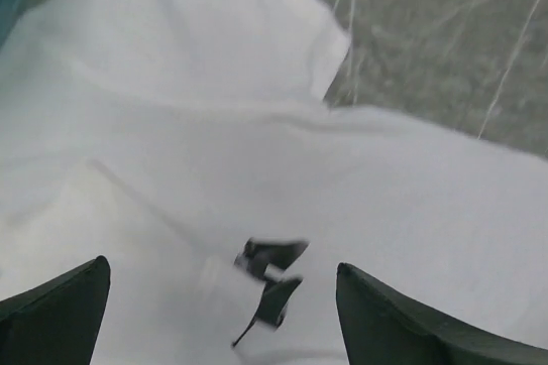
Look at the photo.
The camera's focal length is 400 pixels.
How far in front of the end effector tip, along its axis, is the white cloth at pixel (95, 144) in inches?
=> roughly 5.6 inches
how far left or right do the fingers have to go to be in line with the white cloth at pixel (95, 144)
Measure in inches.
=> left: 3.9 inches
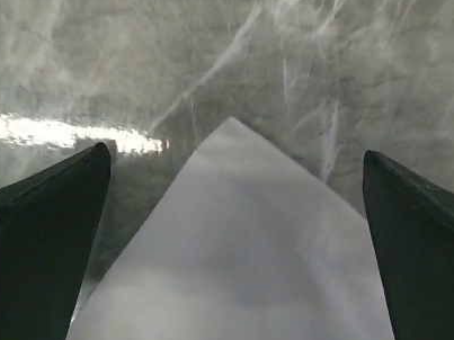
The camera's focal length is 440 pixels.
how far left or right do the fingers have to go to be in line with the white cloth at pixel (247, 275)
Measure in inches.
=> right: 0.2 inches
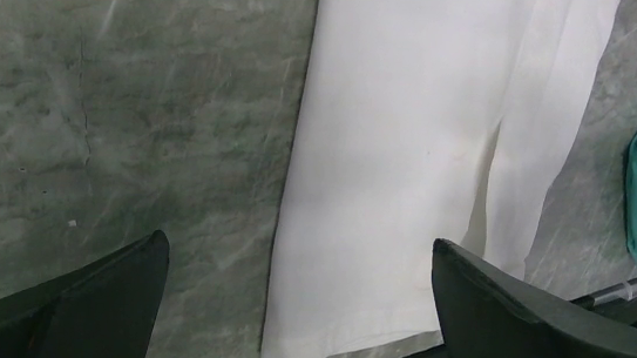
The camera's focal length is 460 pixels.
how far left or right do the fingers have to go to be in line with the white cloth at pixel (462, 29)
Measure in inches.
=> right: 3.3 inches
